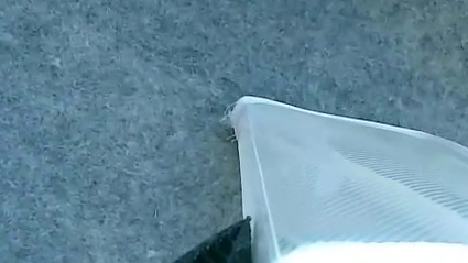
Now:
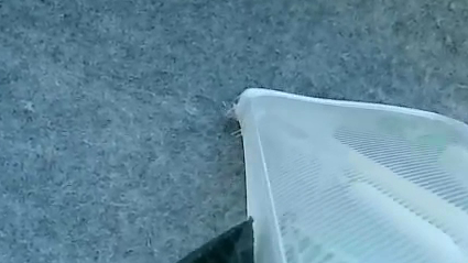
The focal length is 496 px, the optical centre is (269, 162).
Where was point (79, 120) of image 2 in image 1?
[105, 84]
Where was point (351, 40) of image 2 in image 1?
[379, 47]
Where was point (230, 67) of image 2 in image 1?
[259, 55]
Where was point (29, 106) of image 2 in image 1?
[56, 62]
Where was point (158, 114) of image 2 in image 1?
[182, 91]
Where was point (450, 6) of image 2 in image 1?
out of view
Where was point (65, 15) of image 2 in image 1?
out of view
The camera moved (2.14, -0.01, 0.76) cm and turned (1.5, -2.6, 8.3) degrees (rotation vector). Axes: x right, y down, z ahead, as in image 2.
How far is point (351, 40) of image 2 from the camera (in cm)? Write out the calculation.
In image 1: (379, 47)
Lens distortion: small
Corrected for the turn = (379, 47) rotated by (-1.5, 2.6, -8.3) degrees = (385, 43)
Disparity in x = 385 - 351 = 34 px
Pixels from centre = 385 - 269 = 116 px
Depth = (focal length * move right - pixels from centre * move ahead) / disparity = (496 * 2.14 - 116 * 0.76) / 34 = (1061.44 - 88.16) / 34 = 973.28 / 34 = 28.6 cm
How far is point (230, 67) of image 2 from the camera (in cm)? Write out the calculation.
In image 1: (259, 55)
Lens distortion: small
Corrected for the turn = (259, 55) rotated by (-1.5, 2.6, -8.3) degrees = (267, 69)
Disparity in x = 267 - 230 = 37 px
Pixels from centre = 267 - 269 = -2 px
Depth = (focal length * move right - pixels from centre * move ahead) / disparity = (496 * 2.14 - (-2) * 0.76) / 37 = (1061.44 - (-1.52)) / 37 = 1062.96 / 37 = 28.7 cm
